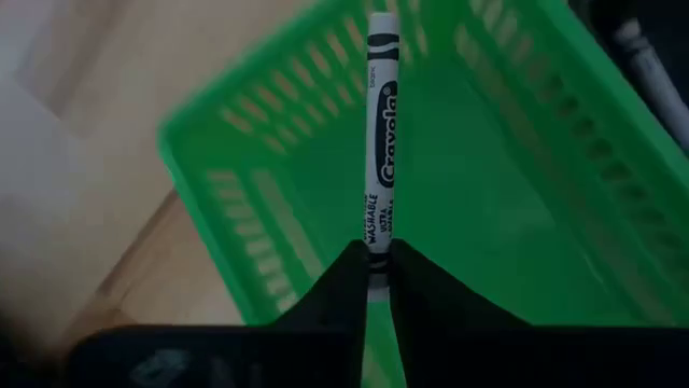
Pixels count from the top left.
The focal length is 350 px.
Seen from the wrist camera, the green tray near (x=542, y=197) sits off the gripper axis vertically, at 0.7 cm up.
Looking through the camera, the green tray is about 14.2 cm away.
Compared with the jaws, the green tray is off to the right.
